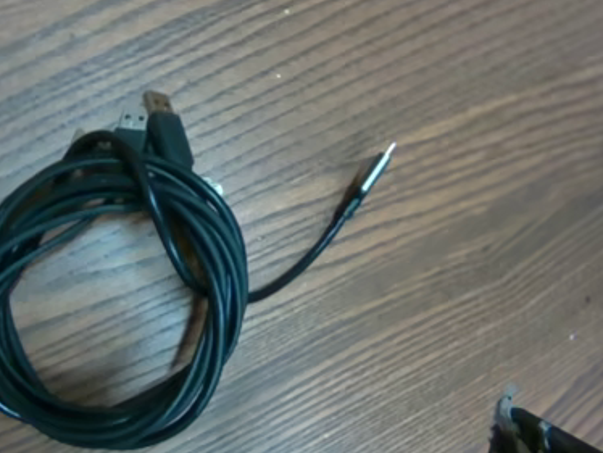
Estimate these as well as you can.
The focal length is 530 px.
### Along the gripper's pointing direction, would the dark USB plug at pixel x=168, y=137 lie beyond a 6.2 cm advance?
yep

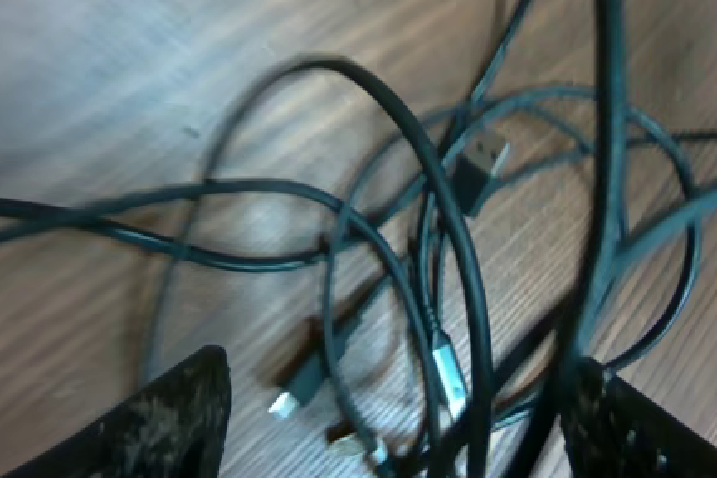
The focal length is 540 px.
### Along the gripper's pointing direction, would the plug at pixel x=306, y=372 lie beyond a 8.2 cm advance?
nope

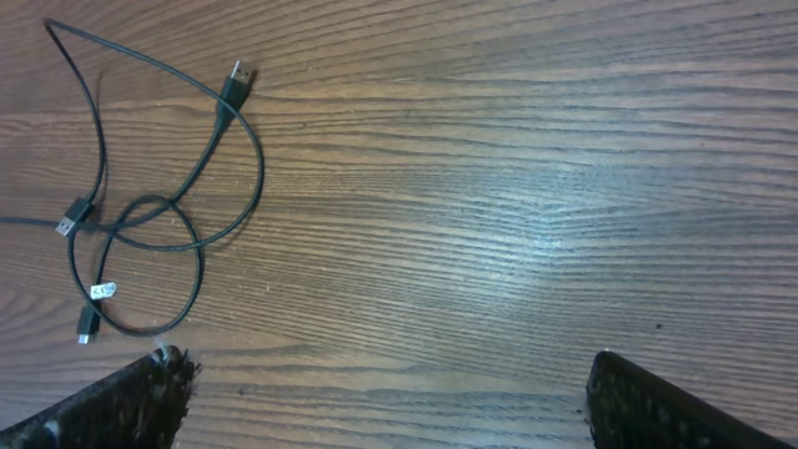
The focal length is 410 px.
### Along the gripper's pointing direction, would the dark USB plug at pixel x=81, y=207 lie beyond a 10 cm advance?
yep

